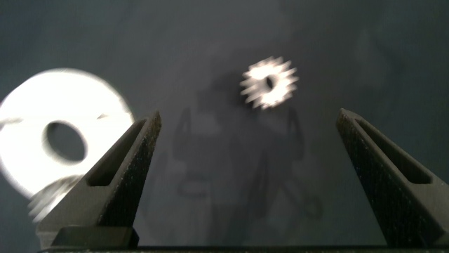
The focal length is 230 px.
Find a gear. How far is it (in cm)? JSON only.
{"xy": [269, 70], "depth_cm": 19.9}
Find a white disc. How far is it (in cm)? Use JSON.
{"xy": [64, 95], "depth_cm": 22.4}
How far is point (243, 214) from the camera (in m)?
0.25
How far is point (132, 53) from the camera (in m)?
0.22
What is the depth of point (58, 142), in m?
0.24
